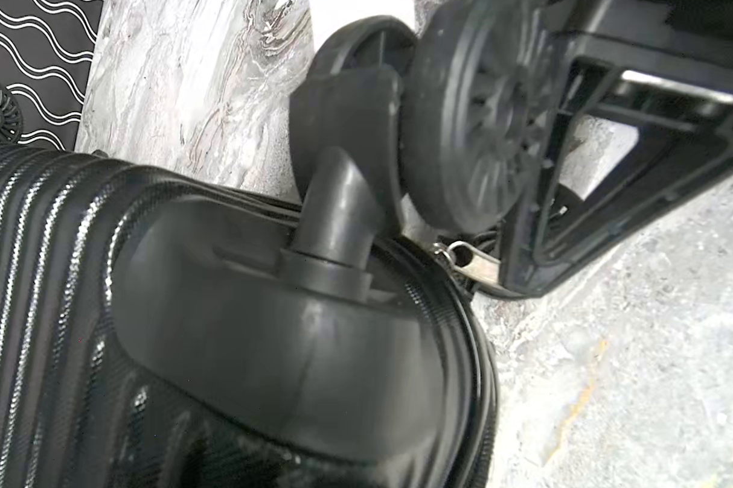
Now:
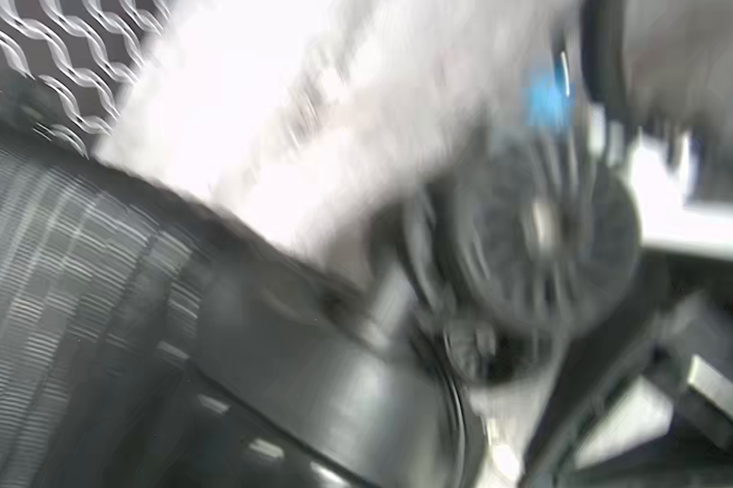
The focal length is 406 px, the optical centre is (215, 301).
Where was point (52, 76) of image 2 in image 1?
[10, 82]
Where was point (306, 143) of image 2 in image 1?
[273, 69]
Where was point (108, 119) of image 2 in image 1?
[78, 107]
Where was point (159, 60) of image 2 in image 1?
[111, 28]
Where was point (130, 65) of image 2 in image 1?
[85, 44]
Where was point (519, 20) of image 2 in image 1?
out of view
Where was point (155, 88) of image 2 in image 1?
[114, 60]
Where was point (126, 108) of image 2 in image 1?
[91, 89]
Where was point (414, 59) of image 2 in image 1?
out of view
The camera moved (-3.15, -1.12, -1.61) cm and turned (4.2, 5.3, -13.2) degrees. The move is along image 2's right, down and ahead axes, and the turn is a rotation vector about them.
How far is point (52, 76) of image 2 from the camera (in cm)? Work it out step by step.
Same point in image 1: (10, 82)
Lens distortion: small, but non-square pixels can throw off triangulation
Depth by eye ≈ 51.7 cm
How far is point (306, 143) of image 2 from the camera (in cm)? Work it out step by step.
Same point in image 1: (273, 69)
Lens distortion: small, but non-square pixels can throw off triangulation
Depth by eye ≈ 38.1 cm
